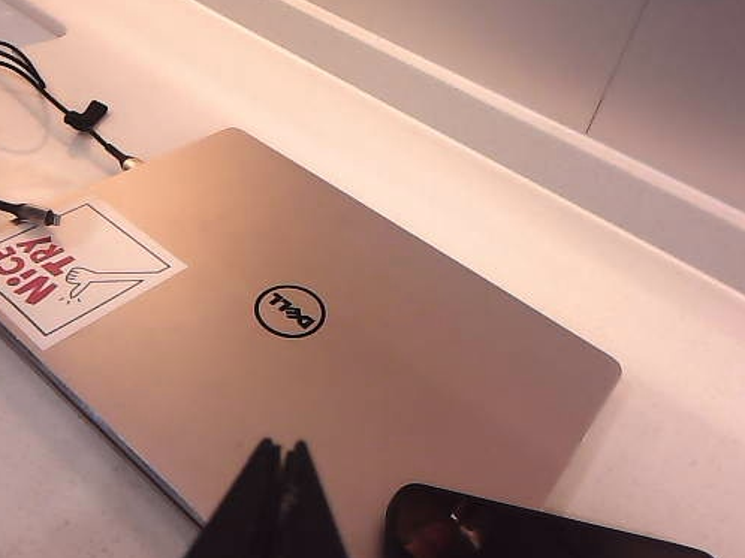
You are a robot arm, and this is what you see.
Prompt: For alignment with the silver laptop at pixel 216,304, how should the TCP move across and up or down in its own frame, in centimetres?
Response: In the tool frame, pointing the fingers straight at the silver laptop at pixel 216,304 calls for a shift of 6.9cm left and 16.0cm down.

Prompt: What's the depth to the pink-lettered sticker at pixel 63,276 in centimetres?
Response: Depth: 37.1cm.

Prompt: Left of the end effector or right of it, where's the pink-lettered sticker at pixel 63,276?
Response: The answer is left.

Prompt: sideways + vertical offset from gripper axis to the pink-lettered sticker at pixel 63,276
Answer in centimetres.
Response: It's 15.2cm left and 14.5cm down in the gripper's frame.

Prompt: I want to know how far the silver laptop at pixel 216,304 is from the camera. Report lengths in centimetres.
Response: It's roughly 37.4cm from the lens.

